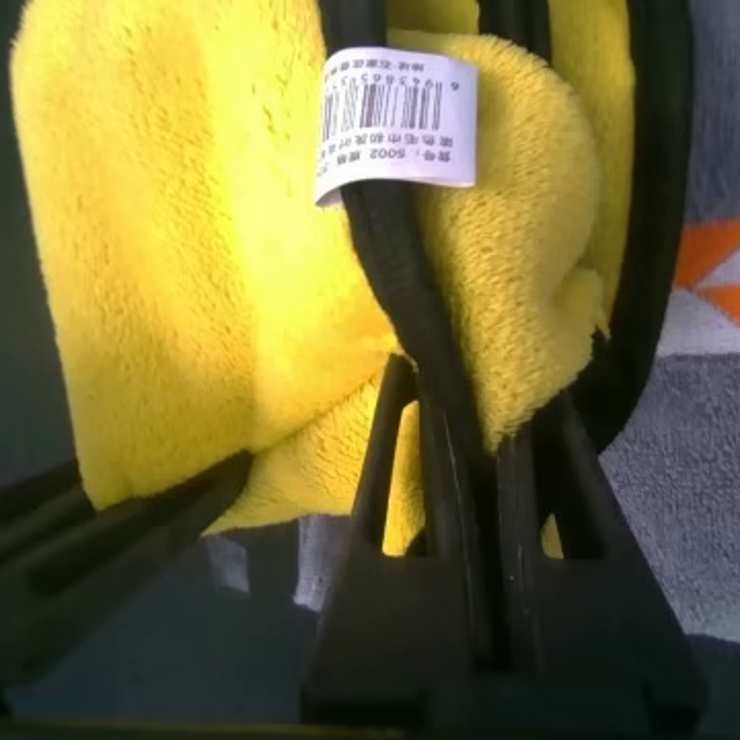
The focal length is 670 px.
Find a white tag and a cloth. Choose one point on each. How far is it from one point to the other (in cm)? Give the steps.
White tag: at (399, 120), depth ≈ 8.3 cm
Cloth: at (728, 455), depth ≈ 18.3 cm
Gap in the image plane ≈ 10.4 cm
Depth gap = 18.3 − 8.3 = 10.0 cm
Straight-line distance = √(gap in the image plane² + depth gap²) = √(10.4² + 10.0²) = 14.4 cm
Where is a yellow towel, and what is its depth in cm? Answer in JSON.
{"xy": [225, 331], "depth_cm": 13.0}
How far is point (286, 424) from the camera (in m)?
0.146
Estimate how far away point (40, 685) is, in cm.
37.9
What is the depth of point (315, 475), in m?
0.148
